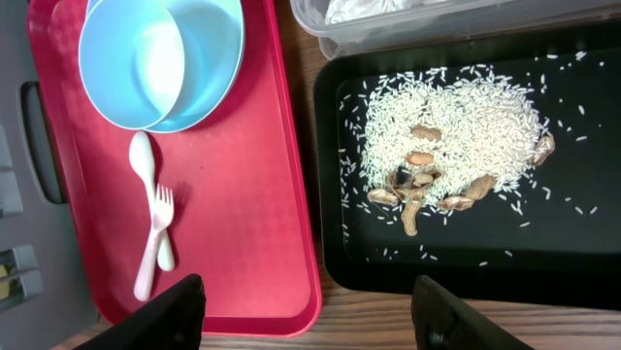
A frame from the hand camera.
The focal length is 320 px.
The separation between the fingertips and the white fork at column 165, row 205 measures 287 mm.
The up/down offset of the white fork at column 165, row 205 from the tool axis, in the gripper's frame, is 100 mm down.
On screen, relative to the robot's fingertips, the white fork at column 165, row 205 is higher.
